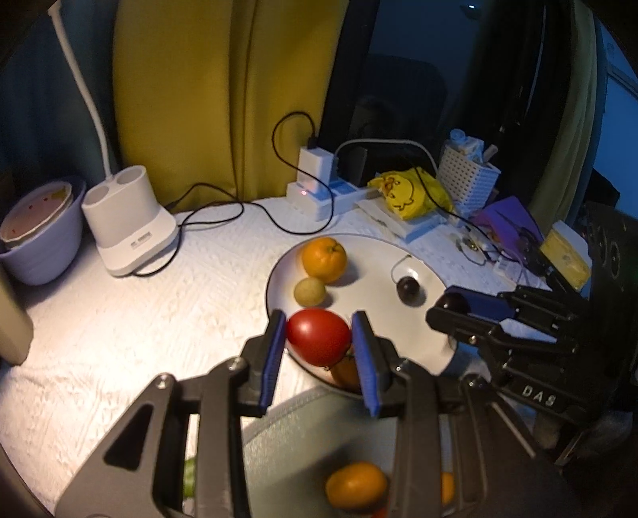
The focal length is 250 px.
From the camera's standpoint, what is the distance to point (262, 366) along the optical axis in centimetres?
7.8

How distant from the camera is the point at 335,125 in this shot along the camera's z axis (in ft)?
1.194

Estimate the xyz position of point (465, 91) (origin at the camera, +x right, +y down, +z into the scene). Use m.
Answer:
(0.444, -0.504, 0.510)

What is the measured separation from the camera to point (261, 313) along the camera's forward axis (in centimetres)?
20.7

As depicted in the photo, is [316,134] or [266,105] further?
[316,134]

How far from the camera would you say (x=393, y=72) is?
1.201ft

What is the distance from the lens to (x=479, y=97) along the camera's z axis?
1.869ft

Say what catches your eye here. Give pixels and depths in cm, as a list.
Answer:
- red tomato (319, 336): 11.0 cm

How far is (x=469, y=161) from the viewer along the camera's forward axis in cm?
35.1

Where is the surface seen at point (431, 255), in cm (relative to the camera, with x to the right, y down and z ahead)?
(15.4, -0.5, 31.1)

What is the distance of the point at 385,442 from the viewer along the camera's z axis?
0.444 ft

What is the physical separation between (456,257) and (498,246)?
0.102 m

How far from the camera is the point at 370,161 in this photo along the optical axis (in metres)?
0.336

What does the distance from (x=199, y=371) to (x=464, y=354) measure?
0.241 m

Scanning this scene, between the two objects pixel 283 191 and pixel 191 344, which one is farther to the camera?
pixel 283 191

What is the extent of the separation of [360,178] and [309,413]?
31.4 cm

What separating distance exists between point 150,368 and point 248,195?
10.35 inches

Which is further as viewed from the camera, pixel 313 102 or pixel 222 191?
pixel 222 191
